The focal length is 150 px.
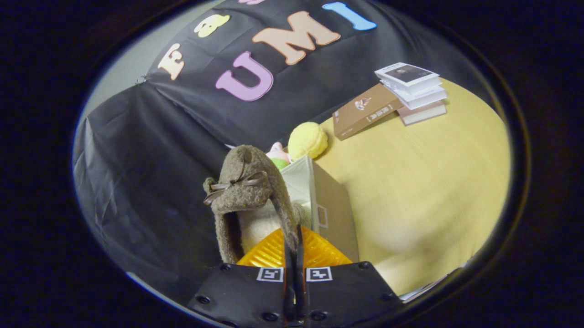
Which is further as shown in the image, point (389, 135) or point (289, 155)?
point (289, 155)

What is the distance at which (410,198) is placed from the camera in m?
0.249

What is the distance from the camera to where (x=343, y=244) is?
0.216 meters

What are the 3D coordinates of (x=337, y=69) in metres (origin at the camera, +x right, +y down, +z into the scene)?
(0.216, -0.609, 0.589)

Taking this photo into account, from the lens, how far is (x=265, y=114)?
2.703 feet

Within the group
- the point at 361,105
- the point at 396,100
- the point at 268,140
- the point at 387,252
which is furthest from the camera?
the point at 268,140

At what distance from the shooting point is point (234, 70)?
1.952 feet

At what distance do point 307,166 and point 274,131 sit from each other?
715 millimetres

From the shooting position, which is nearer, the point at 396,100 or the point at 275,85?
the point at 396,100

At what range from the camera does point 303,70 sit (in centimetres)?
61.5

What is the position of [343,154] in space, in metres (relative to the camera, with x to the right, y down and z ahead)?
(0.154, -0.058, 0.465)

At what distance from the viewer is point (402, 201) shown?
0.260 metres

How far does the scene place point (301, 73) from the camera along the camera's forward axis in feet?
2.065

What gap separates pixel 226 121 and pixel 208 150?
0.239 meters

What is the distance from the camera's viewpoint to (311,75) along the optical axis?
635 mm

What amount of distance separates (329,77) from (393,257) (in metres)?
0.880

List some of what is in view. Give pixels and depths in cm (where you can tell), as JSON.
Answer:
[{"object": "pink-and-green toy", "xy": [278, 157], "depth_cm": 58.2}, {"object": "brown fuzzy shoe", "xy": [248, 191]}, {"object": "brown book", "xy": [365, 112], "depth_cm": 42.7}, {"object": "yellow plush ball", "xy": [308, 140], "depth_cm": 49.5}, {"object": "pale box", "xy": [326, 205], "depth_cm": 23.5}, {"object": "table", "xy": [424, 191]}]

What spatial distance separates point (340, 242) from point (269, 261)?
0.546 feet
